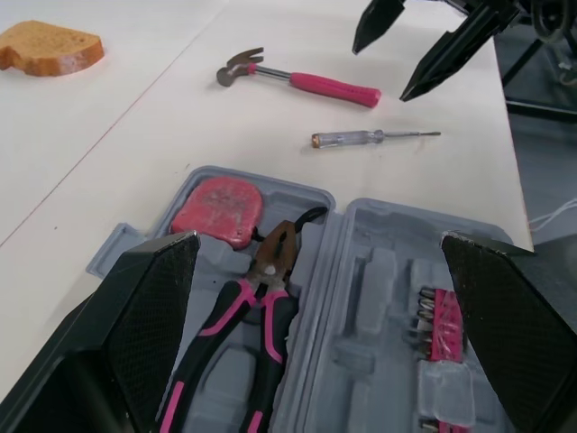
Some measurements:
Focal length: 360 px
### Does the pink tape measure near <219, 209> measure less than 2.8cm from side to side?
No

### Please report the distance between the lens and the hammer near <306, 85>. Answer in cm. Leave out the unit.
39.5

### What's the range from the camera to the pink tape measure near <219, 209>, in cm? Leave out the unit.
26.6

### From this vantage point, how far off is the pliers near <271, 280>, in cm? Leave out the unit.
23.2

